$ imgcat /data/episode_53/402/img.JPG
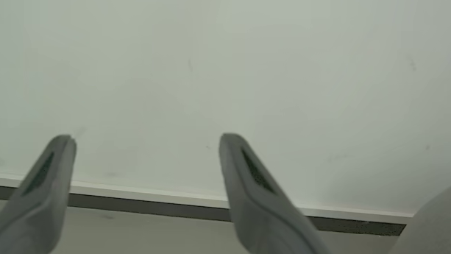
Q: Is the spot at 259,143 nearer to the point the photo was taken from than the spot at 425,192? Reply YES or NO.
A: YES
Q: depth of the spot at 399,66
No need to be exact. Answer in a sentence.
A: From the viewpoint of this photo, the spot at 399,66 is 79 cm away.
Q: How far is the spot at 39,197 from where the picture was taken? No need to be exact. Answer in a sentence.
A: The spot at 39,197 has a depth from the camera of 8 cm.
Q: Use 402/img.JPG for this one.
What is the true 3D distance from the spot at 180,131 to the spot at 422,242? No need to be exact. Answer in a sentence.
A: The distance separating the spot at 180,131 and the spot at 422,242 is roughly 46 cm.
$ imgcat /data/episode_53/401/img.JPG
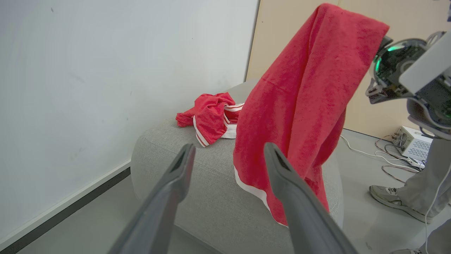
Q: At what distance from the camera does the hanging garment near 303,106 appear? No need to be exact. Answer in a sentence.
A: The distance from the camera to the hanging garment near 303,106 is 21 cm.
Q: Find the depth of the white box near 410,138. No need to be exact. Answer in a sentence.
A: The white box near 410,138 lies at roughly 112 cm from the camera.
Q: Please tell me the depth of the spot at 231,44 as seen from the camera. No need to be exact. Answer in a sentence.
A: As far as I can tell, the spot at 231,44 is 122 cm from the camera.
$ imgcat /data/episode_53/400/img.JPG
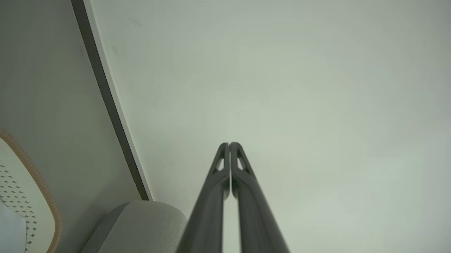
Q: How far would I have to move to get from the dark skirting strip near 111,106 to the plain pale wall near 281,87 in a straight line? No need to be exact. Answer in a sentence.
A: Measured in 3D, the distance from the dark skirting strip near 111,106 to the plain pale wall near 281,87 is 67 cm.
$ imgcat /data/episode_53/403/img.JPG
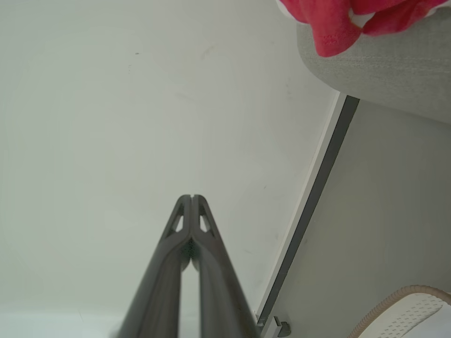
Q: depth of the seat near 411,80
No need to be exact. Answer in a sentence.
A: The distance from the camera to the seat near 411,80 is 21 cm.
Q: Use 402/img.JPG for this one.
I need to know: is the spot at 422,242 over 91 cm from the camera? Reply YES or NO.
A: NO
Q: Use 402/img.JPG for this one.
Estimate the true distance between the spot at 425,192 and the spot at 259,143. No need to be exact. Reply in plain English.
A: Straight-line distance, the spot at 425,192 to the spot at 259,143: 45 cm.
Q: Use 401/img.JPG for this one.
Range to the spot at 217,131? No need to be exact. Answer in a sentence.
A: Measured from the camera, the spot at 217,131 is 42 cm away.
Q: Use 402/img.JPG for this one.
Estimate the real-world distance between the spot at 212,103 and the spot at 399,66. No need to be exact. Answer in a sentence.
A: distance from the spot at 212,103 to the spot at 399,66 is roughly 37 cm
